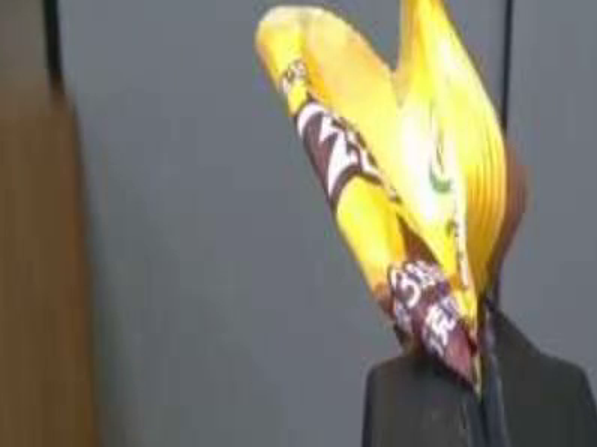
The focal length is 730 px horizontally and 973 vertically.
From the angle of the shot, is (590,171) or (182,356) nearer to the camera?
(590,171)

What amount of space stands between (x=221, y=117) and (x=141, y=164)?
4.81 inches

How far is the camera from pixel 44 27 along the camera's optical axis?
3.274 ft

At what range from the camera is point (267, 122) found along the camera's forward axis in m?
0.92

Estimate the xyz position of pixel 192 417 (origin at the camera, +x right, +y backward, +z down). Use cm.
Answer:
(-14.4, -102.2, 20.2)

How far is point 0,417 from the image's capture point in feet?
2.92

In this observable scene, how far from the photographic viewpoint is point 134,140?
3.223 feet

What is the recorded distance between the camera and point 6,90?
3.336 ft

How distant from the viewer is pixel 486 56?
825 millimetres

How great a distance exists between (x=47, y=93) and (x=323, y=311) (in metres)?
0.41

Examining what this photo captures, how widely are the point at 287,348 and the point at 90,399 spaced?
11.82 inches

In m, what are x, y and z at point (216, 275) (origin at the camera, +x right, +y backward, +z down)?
(-0.104, -0.975, 0.052)

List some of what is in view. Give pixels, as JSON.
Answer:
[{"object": "yellow snack wrapper", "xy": [419, 158]}]

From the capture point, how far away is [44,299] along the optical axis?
0.95 meters

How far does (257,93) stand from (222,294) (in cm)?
20.3

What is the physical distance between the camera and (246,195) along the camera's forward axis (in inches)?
37.15
